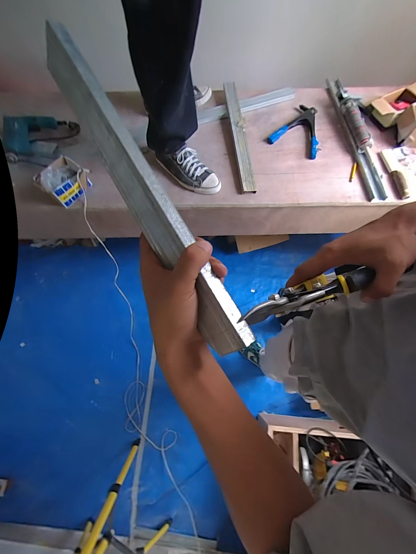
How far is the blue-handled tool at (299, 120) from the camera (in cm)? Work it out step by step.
Opposite edges: (312, 107), (312, 160)
Physical size across the view: about 21.2 cm
Size in pixels = 160 - 107 = 53 px
Focal length: about 240 px
Distance from the camera = focal length * physical size / size in pixels = 240 * 21.2 / 53 = 96.0 cm
